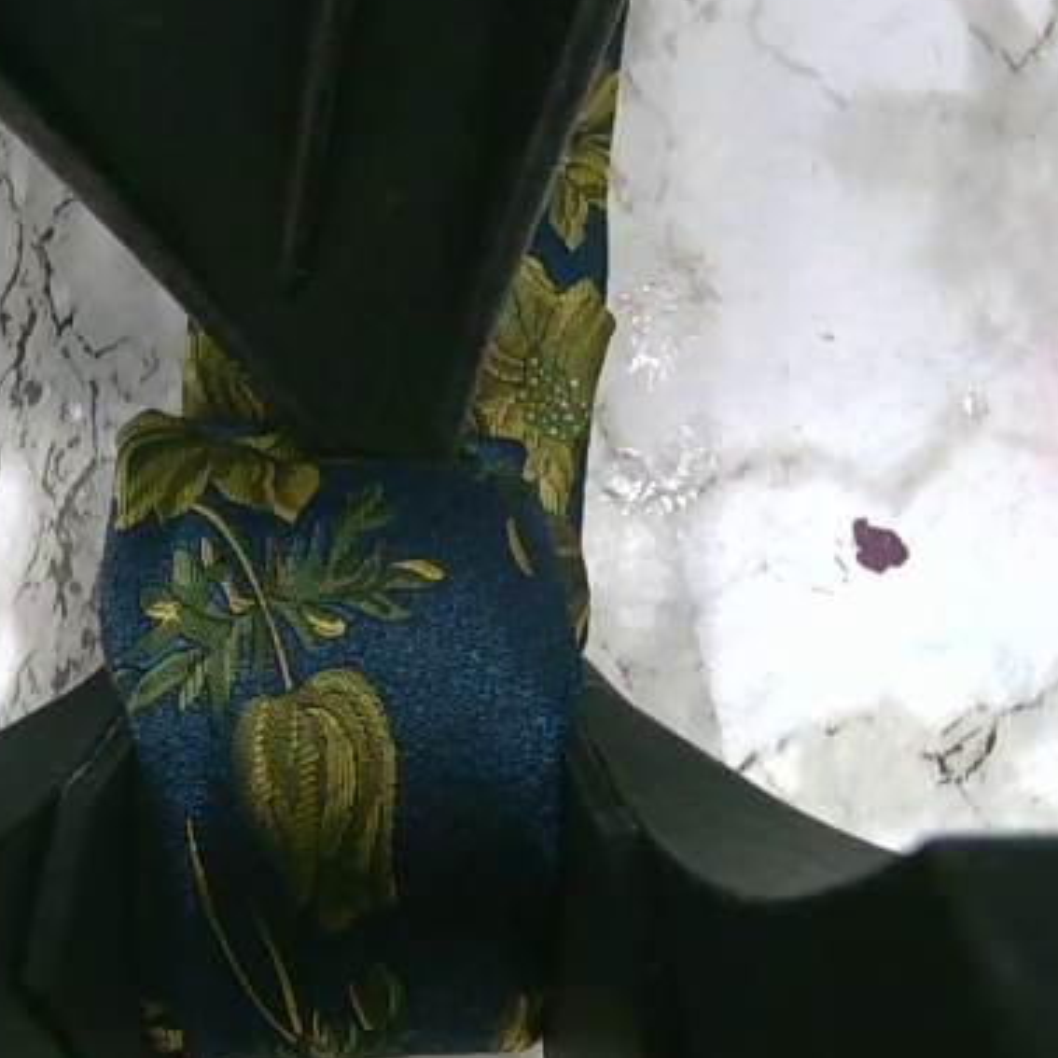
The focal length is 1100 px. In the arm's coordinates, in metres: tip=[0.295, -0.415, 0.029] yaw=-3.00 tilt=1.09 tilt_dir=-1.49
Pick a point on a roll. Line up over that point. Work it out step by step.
Roll: at (340, 717)
Where the gripper would land: (369, 644)
Gap right in the image: about -0.005 m
Gap up in the image: about -0.010 m
Image right, in the arm's axes = (cos(yaw), sin(yaw)) = (cos(-3.00), sin(-3.00)) = (-0.990, -0.141)
Image up, in the arm's axes = (-sin(yaw), cos(yaw)) = (0.141, -0.990)
Move = gap right * image right + gap up * image up = -0.005 * (-0.990, -0.141) + (-0.010) * (0.141, -0.990) = (0.004, 0.011) m
Goal = tip + move = (0.295, -0.415) + (0.004, 0.011) = (0.299, -0.404) m
Length of the move = sqrt(0.004^2 + 0.011^2) = 0.012 m
Lined up already (within 0.02 m)? 0.012 < 0.02, so yes
